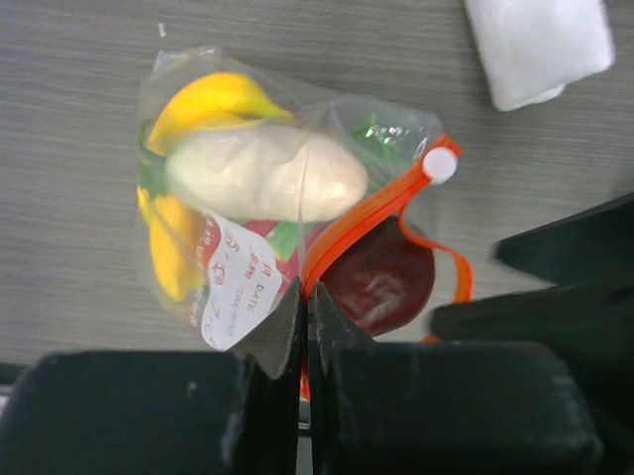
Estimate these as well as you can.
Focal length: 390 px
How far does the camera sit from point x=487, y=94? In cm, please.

The depth is 32.8 cm.

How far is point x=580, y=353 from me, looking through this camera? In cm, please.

About 12.1 cm.

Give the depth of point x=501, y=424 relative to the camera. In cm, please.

The depth is 3.0 cm.

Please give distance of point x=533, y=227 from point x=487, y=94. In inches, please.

Just about 4.9 in.

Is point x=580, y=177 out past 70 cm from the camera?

no

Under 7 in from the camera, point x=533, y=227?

no

